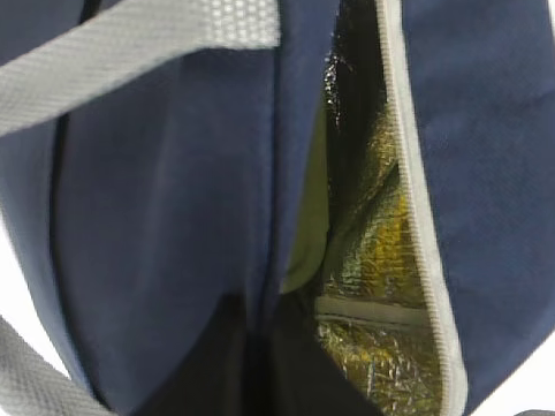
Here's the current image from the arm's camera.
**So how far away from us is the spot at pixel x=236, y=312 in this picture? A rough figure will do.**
Its depth is about 11 cm.

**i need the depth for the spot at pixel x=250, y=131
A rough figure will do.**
It's about 10 cm away.

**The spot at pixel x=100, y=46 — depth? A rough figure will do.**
Its depth is about 11 cm.

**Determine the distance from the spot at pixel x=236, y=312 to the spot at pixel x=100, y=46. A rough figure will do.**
I'd say 6 cm.

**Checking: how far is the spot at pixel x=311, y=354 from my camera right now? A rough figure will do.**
9 cm or so.

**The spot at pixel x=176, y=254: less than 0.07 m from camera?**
No

